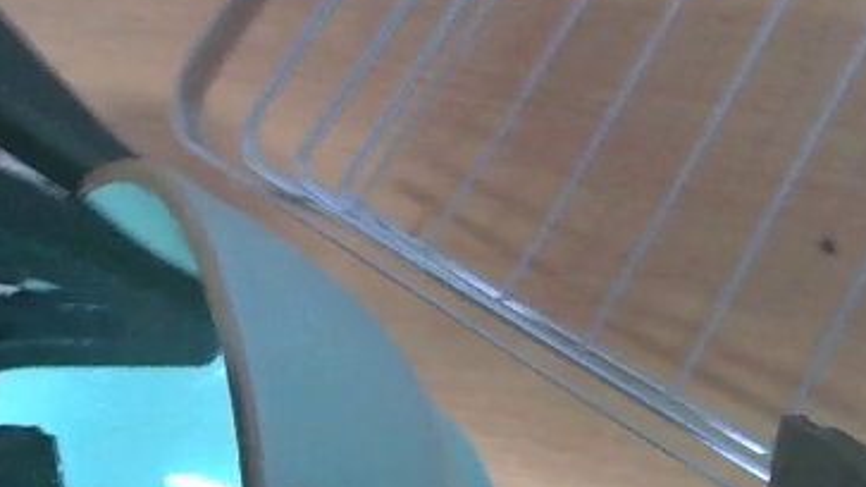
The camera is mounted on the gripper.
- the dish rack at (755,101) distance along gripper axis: 228 millimetres.
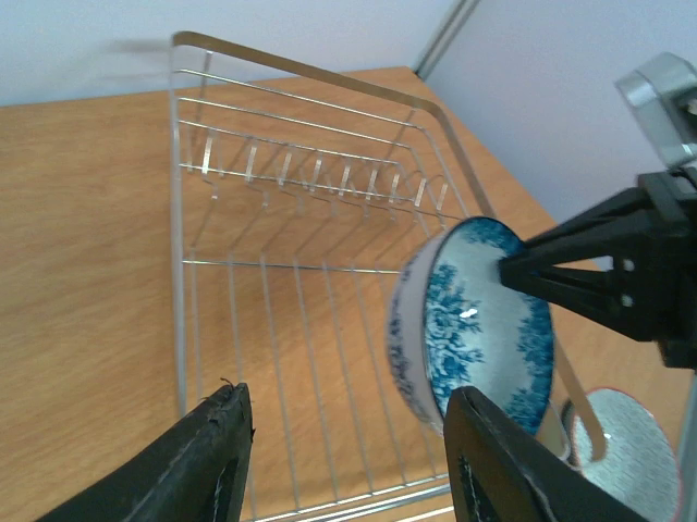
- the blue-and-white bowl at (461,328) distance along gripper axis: 140 millimetres.
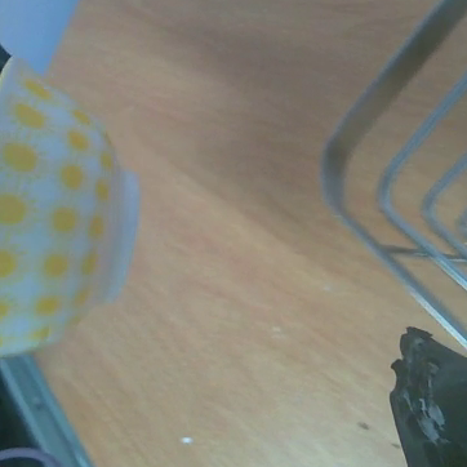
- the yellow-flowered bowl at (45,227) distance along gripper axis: 63 millimetres.
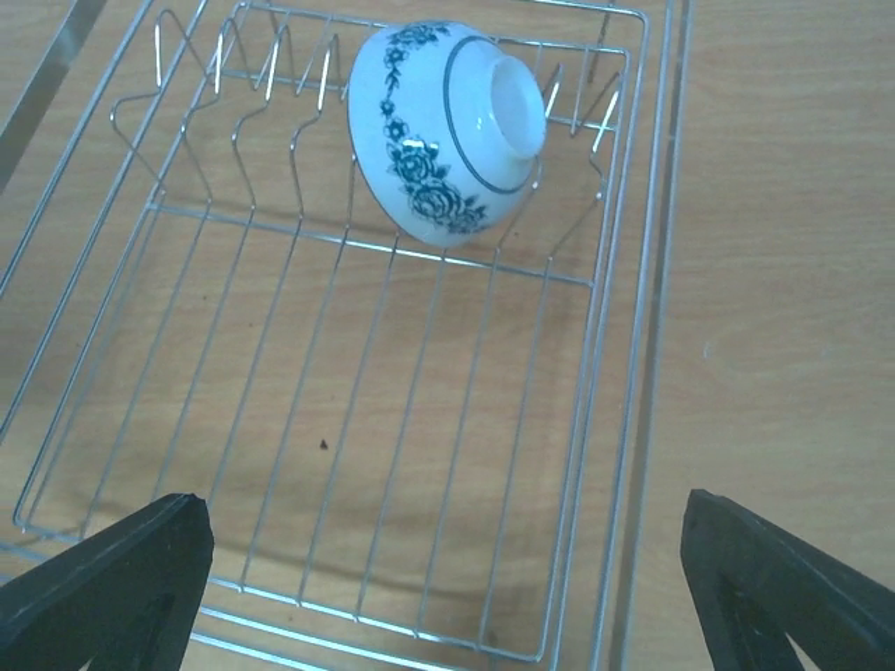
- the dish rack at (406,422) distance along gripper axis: 191 millimetres.
